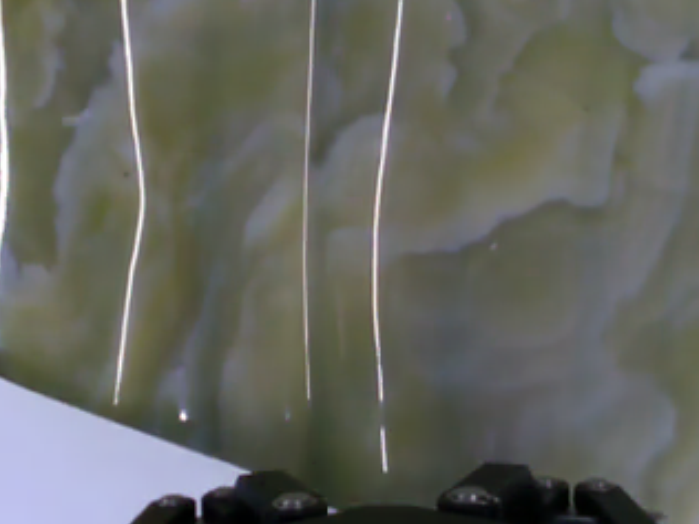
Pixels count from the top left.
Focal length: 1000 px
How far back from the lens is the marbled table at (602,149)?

26.3 cm.

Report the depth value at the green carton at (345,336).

I don't see any green carton in this image.

